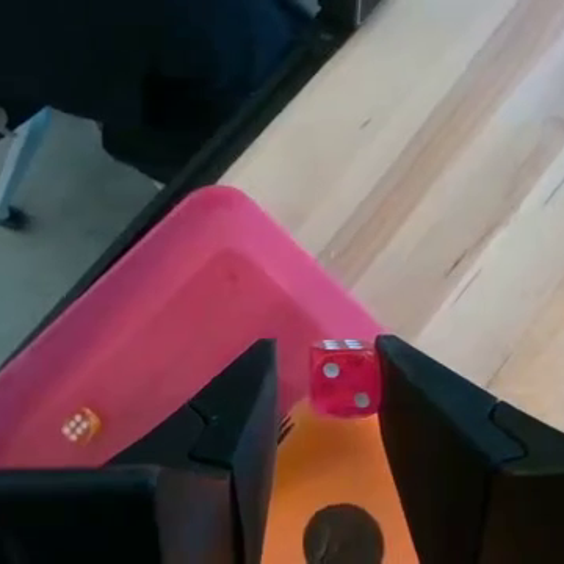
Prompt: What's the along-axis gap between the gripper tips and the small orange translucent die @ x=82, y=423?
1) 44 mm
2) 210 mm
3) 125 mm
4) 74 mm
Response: 3

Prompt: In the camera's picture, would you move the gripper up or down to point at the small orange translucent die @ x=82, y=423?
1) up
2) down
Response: 2

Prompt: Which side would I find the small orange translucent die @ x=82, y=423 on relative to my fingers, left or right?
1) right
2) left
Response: 2

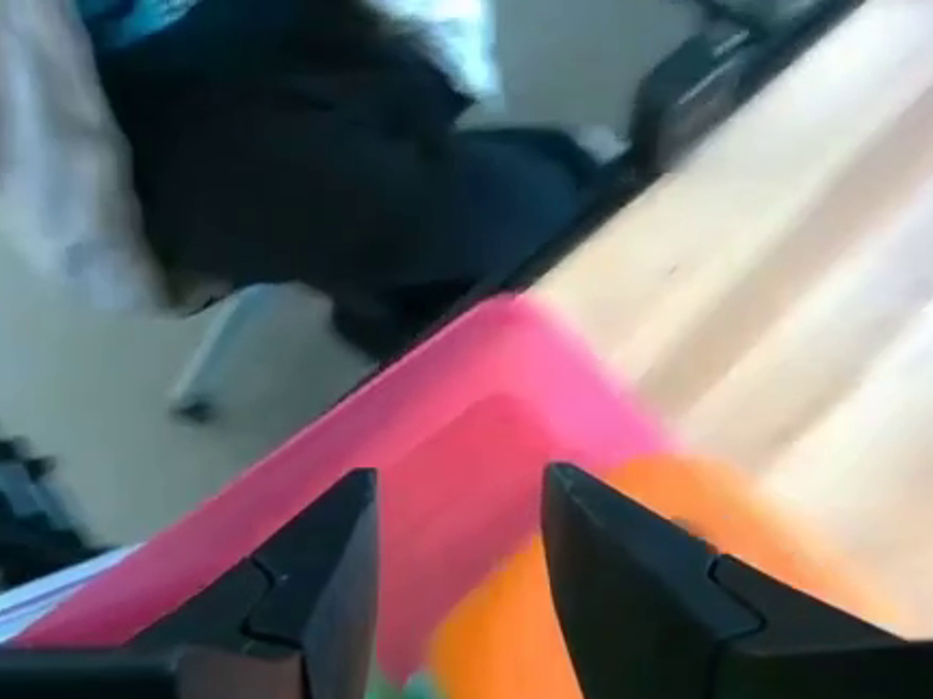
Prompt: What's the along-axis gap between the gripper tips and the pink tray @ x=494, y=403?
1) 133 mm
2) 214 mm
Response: 2

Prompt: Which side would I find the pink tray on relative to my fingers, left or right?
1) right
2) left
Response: 1

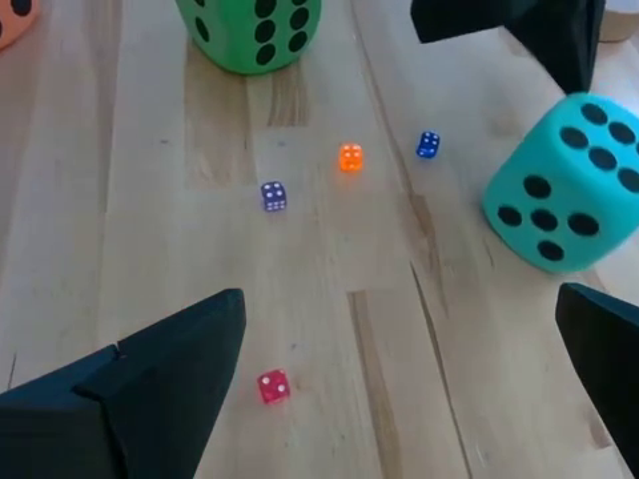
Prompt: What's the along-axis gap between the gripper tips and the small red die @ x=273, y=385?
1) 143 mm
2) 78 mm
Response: 2

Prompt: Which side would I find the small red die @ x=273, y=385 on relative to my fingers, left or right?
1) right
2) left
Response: 2

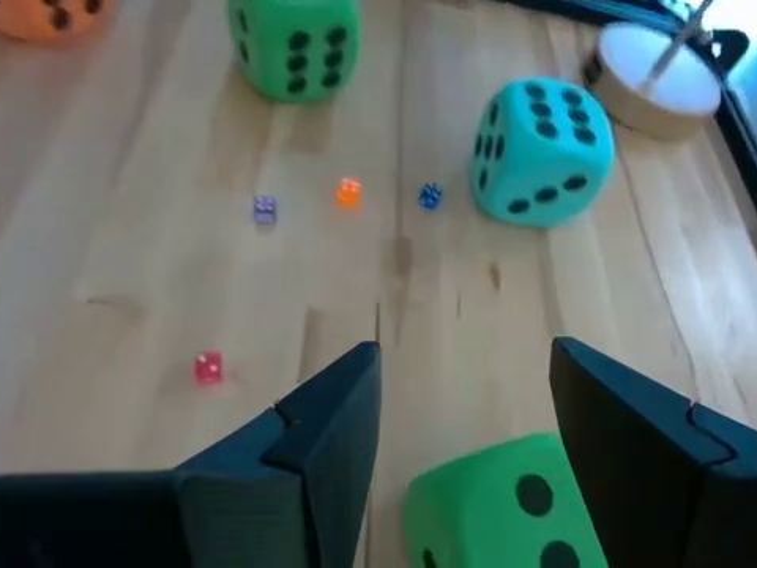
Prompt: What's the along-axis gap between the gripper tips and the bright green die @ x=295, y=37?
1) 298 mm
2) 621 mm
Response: 1

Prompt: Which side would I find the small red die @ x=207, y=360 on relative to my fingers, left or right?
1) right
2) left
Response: 2

